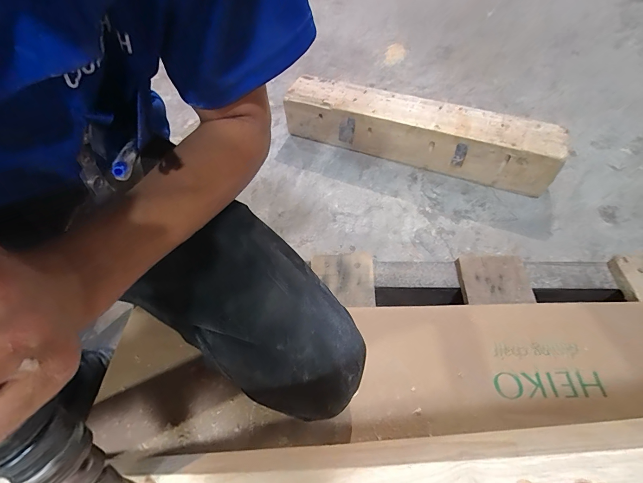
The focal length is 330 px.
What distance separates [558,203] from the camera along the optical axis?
0.68 m

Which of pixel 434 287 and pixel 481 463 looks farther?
pixel 434 287

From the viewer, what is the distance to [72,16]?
0.15 metres

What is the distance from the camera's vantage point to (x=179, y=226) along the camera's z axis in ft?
0.79

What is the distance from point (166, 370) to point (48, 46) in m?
0.35

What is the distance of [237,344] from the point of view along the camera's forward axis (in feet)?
0.94

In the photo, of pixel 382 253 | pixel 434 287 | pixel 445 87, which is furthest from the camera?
pixel 445 87

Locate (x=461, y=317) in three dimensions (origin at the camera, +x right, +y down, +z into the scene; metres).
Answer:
(0.180, 0.097, 0.419)

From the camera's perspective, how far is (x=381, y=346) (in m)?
0.41

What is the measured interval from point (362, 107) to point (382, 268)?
411 millimetres

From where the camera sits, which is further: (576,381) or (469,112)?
(469,112)

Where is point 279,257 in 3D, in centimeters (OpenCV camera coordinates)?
(-4.1, 1.6, 32.5)

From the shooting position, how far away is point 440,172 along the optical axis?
0.73 m

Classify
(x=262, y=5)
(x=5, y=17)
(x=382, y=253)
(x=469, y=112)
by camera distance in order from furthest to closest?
(x=469, y=112), (x=382, y=253), (x=262, y=5), (x=5, y=17)

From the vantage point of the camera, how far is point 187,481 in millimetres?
214

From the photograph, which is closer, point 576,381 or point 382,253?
point 576,381

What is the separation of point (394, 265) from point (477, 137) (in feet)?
1.16

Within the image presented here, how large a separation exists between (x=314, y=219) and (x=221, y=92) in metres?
0.45

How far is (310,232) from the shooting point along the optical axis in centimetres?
67.4

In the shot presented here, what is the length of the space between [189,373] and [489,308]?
386 mm

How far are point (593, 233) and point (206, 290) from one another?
0.74m

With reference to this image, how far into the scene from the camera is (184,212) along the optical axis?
0.803 feet

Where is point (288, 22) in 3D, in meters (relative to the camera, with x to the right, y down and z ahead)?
(-0.026, -0.171, 0.256)
